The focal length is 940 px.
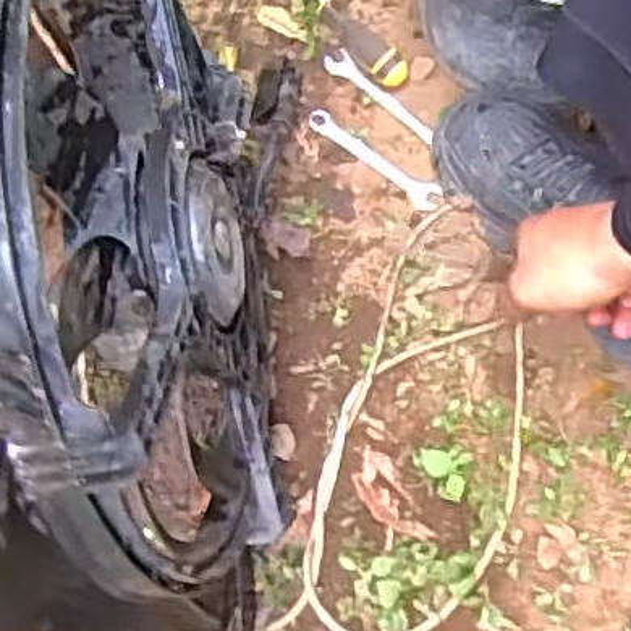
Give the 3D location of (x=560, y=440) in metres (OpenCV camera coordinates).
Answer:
(0.190, 0.097, 0.737)

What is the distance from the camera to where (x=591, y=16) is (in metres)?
0.617

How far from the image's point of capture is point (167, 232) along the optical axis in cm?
48.8

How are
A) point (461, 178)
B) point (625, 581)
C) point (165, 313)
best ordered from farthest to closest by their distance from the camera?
point (461, 178) → point (625, 581) → point (165, 313)

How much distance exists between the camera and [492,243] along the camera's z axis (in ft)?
2.635

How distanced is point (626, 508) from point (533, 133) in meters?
0.304

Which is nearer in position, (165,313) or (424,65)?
(165,313)

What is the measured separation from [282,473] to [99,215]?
31.0 cm

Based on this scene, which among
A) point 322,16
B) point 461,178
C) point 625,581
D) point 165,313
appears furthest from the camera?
point 322,16

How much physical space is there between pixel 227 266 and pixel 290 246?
19.7 centimetres

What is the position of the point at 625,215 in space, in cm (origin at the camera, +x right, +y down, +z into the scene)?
(16.7, -5.4, 51.3)

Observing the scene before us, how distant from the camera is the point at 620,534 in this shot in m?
0.722

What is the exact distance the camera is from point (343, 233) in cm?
81.4

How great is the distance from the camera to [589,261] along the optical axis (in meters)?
0.549

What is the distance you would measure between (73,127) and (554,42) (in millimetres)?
347

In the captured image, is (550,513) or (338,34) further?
(338,34)

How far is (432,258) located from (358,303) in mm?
73

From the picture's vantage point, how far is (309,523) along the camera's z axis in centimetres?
72.9

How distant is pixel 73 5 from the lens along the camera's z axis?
1.700 ft

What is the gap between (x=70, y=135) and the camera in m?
0.476

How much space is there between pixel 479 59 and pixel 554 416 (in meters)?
0.298

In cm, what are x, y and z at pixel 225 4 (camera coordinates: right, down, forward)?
(-8.4, -29.0, 87.8)

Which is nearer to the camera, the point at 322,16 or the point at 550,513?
the point at 550,513
